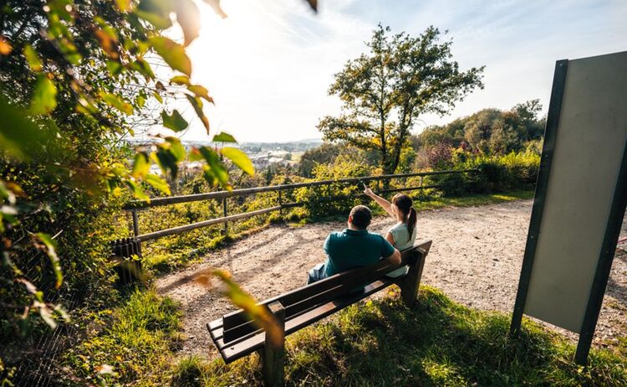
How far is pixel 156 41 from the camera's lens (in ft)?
1.57

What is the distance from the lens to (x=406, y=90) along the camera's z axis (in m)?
17.1

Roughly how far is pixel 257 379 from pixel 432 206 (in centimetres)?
792

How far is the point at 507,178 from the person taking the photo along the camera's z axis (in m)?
11.5

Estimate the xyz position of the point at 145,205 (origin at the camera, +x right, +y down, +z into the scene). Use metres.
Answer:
(-2.84, 0.21, 4.77)

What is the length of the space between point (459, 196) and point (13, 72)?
1147cm

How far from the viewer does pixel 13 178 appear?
5.49 ft

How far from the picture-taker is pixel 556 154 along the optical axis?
2355 millimetres

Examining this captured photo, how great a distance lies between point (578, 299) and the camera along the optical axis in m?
2.41

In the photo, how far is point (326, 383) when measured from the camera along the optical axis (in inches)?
93.2

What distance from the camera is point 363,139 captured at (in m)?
18.7

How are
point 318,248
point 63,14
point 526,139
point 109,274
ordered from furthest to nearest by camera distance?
point 526,139 → point 318,248 → point 109,274 → point 63,14

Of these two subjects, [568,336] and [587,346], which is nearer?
[587,346]

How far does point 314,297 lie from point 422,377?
1157 mm

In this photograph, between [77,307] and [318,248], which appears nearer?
[77,307]

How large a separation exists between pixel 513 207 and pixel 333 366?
895 centimetres

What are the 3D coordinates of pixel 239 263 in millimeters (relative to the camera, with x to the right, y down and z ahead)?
(-1271, 1199, 4840)

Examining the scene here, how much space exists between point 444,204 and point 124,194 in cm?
879

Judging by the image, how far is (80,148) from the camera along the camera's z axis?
229 centimetres

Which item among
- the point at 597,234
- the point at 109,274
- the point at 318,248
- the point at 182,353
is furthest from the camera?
the point at 318,248

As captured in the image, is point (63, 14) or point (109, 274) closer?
point (63, 14)

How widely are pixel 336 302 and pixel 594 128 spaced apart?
256 centimetres

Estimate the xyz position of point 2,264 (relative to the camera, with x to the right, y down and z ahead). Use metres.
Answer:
(-0.55, 0.13, 0.50)
